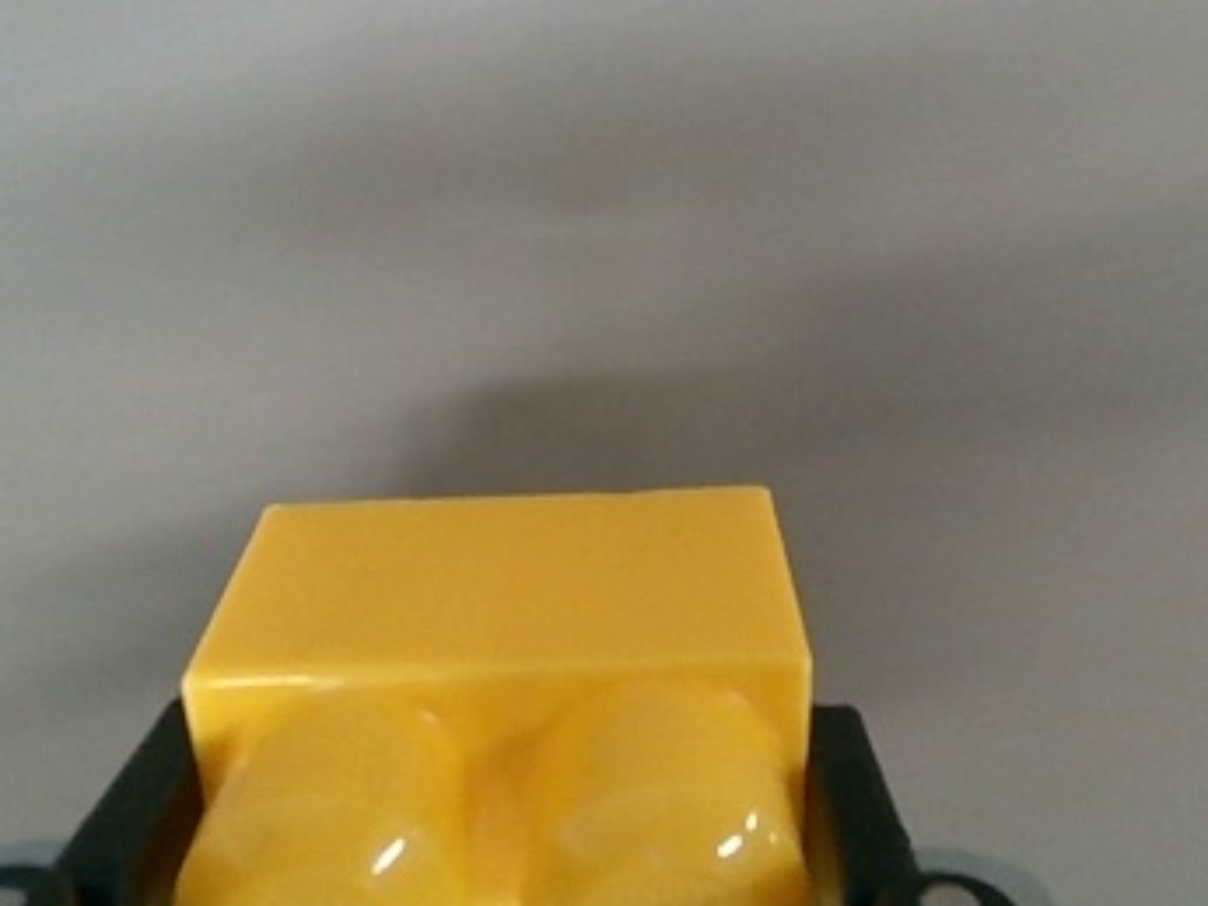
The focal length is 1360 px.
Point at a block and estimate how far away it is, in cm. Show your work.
Pixel: (523, 708)
Edge pixels: (203, 773), (802, 755)
Size in the image = √((802 − 203)² + (773 − 755)²) = 599 px
Actual size ≈ 6.0 cm
Distance = focal length × actual size / size in the image = 1360 × 6.0 / 599 = 13.6 cm
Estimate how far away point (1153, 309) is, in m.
0.24
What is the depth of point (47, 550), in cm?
24.1
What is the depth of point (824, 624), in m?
0.25
